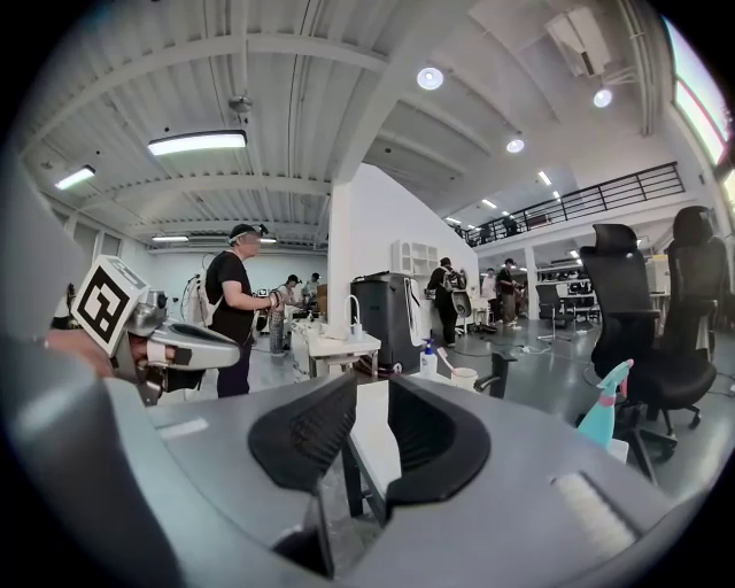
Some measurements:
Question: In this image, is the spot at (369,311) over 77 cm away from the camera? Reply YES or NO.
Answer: YES

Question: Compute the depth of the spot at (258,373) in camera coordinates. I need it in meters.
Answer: 2.170 m

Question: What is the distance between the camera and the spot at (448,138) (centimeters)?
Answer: 435.5 cm

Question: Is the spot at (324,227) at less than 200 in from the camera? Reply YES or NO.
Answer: YES

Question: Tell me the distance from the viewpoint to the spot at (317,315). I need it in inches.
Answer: 89.1 in

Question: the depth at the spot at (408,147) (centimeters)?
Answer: 465.4 cm

